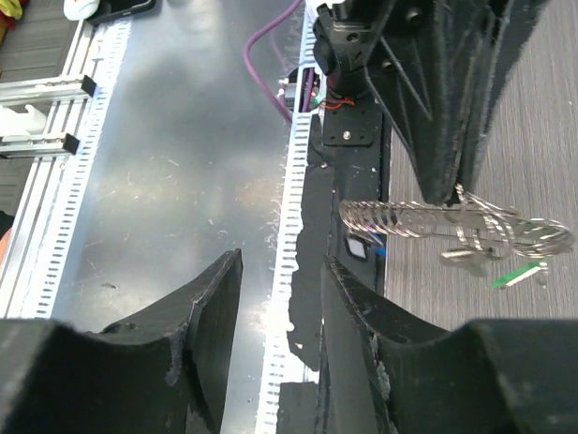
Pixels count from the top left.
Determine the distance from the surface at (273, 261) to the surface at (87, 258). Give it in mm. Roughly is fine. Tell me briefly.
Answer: 293 mm
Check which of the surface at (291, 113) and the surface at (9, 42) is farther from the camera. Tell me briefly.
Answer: The surface at (9, 42) sits farther back.
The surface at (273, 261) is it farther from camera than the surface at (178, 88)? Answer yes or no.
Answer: No
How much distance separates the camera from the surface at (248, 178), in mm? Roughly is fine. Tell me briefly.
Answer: That's 527 mm.
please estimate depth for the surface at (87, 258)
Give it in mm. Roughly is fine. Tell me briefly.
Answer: That's 551 mm.
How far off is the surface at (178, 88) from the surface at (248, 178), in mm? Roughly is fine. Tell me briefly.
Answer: The distance is about 220 mm.
